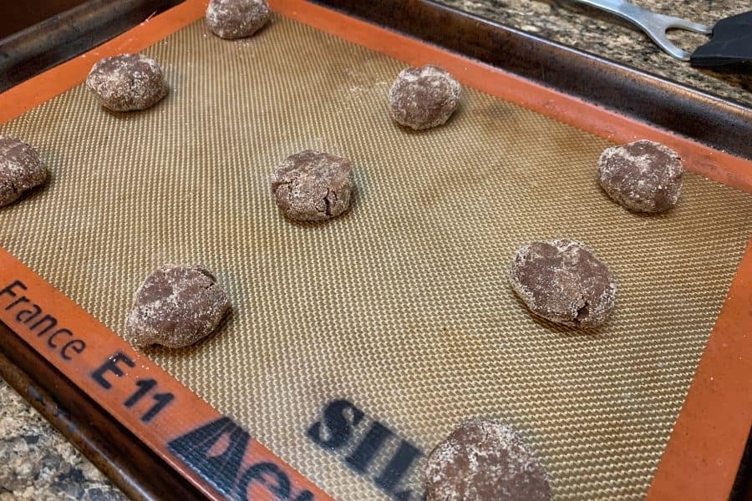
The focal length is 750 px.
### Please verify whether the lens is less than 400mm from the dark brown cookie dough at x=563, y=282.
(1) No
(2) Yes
(2) Yes

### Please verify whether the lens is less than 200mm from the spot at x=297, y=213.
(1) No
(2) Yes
(1) No

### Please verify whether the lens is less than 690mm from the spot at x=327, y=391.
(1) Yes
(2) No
(1) Yes

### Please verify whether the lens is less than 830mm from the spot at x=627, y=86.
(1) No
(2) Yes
(2) Yes

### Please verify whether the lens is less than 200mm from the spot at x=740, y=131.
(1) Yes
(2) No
(2) No

